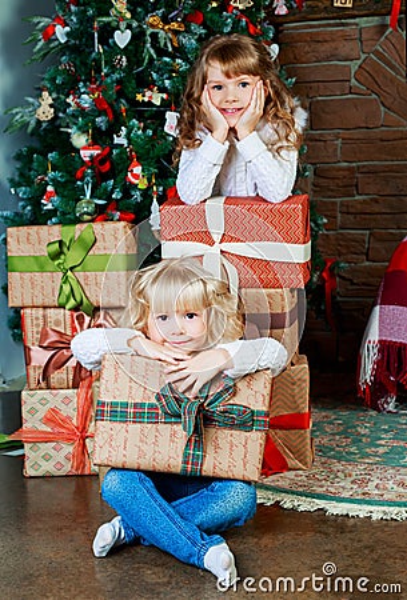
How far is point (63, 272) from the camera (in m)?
2.32
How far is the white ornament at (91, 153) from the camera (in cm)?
276.6
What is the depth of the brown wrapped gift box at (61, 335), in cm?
237.5
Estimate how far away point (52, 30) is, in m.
2.85
